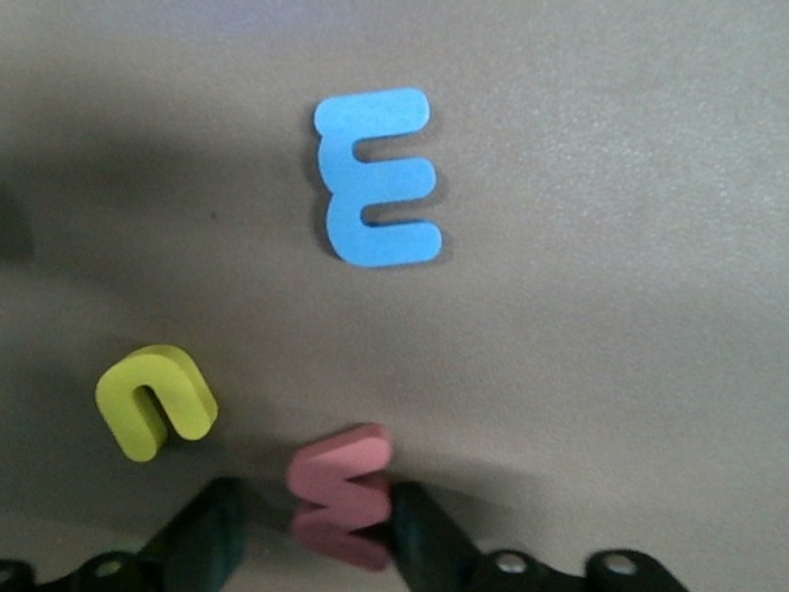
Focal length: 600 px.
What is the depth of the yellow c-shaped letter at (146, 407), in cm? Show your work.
Actual span ≈ 2.5 cm
Edge pixels: (110, 428), (203, 374)
Span in the image = √((203 - 110)² + (428 - 374)²) = 108 px
Distance from the camera = focal length · actual span / span in the image = 600 · 2.5 / 108 = 13.9 cm
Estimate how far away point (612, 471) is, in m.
0.145
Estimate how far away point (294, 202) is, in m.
0.137
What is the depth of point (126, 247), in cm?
14.1
